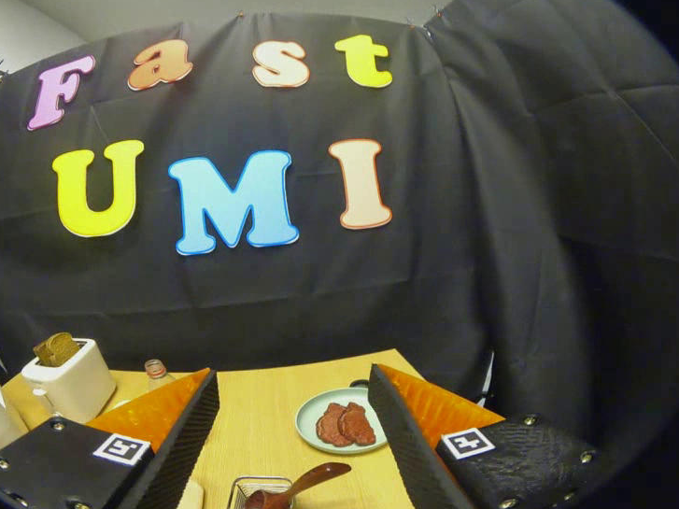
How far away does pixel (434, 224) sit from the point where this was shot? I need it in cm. 89.9 cm from the camera.
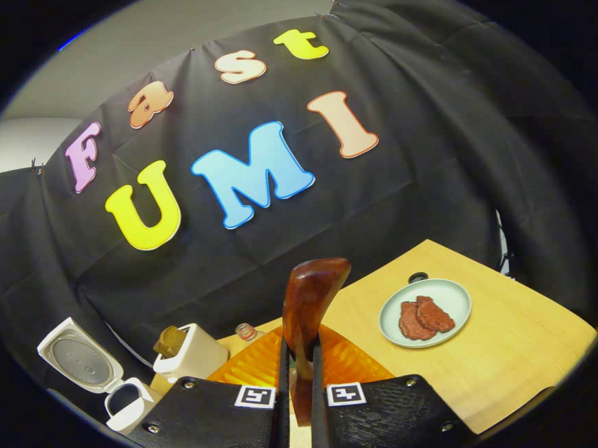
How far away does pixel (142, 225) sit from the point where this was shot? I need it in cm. 70.3 cm from the camera.
